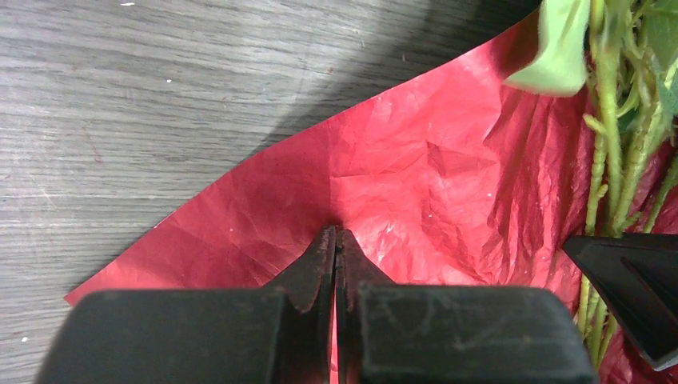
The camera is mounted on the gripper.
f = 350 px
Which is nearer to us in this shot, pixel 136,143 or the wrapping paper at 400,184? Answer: Pixel 136,143 is in front.
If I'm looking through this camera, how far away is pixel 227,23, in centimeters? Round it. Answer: 11 cm or so.
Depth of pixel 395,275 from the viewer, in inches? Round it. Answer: 7 in, roughly.
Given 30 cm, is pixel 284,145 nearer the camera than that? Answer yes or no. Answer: yes
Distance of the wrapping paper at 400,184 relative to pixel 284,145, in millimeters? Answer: Approximately 54 mm.
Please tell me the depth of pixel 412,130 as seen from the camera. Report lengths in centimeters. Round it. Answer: Looks like 14 cm.
